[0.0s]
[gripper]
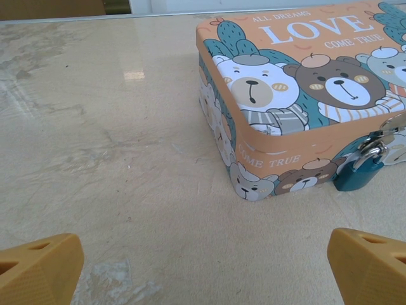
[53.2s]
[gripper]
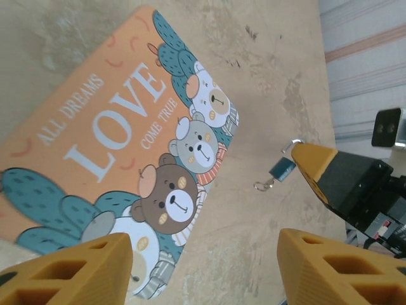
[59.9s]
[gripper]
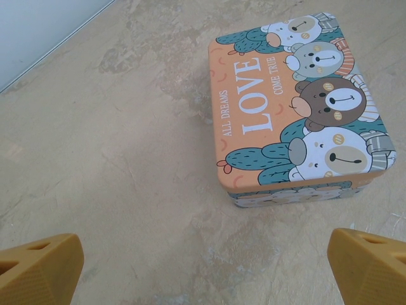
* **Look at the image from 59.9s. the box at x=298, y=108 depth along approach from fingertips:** 5.3 inches.
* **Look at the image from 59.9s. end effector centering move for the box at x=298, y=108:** Right: 3.1 inches / up: 0.5 inches.
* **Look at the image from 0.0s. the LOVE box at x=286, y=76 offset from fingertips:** Right: 1.9 inches / up: 1.9 inches / forward: 3.4 inches.
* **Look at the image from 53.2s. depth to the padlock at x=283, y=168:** 10.5 inches.
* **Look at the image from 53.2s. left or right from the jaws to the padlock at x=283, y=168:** Right.
